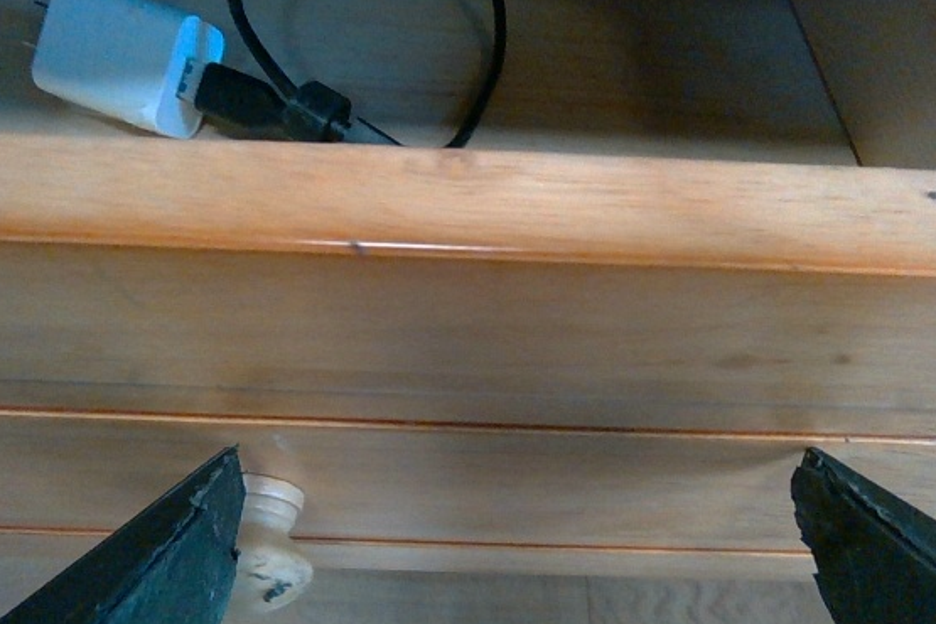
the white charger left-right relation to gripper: left
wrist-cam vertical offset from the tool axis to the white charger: 3.7cm up
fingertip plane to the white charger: 14.1cm
